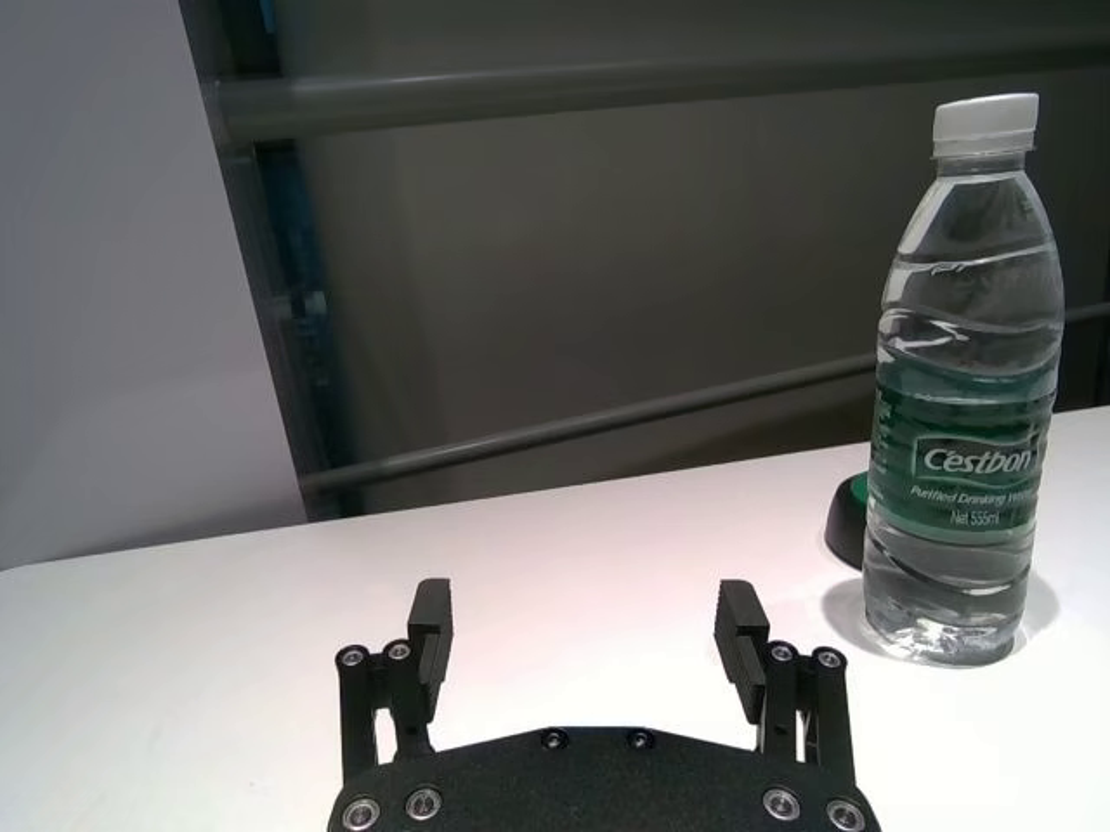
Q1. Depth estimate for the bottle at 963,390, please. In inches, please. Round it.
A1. 10 in

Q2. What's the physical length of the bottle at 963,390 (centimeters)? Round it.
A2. 23 cm

